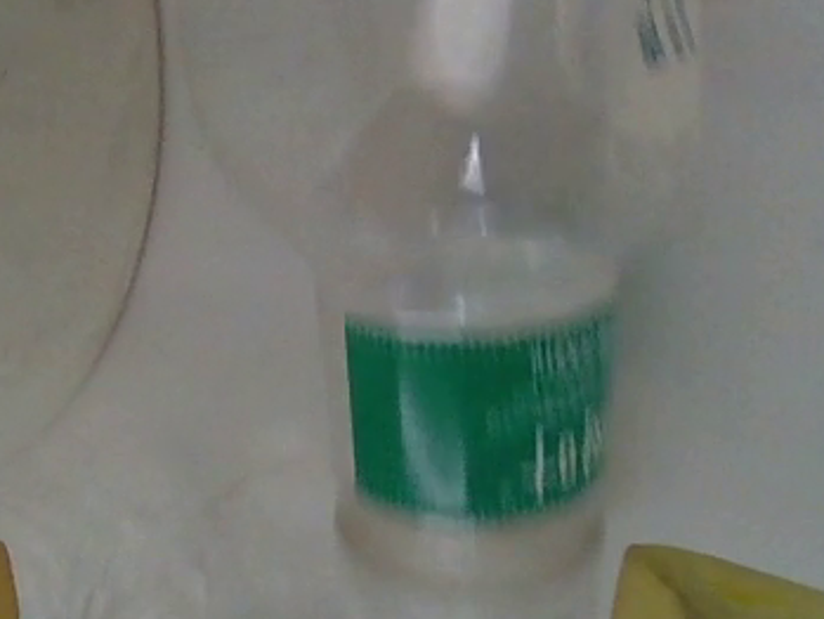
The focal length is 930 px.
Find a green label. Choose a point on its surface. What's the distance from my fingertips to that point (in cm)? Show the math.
Where the fingertips would meet: at (315, 587), depth ≈ 9.4 cm
Green label: at (478, 431), depth ≈ 11.9 cm
Ahead = object depth - fingertip depth = 11.9 - 9.4 = 2.5 cm
Right of the fingertips ≈ 2.1 cm
Down from the fingertips ≈ -1.1 cm
Straight-line distance = √(ahead² + right² + down²) = √(2.5² + 2.1² + (-1.1)²) = 3.4 cm
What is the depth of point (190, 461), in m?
0.197
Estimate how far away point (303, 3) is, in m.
0.165
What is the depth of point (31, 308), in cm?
16.2
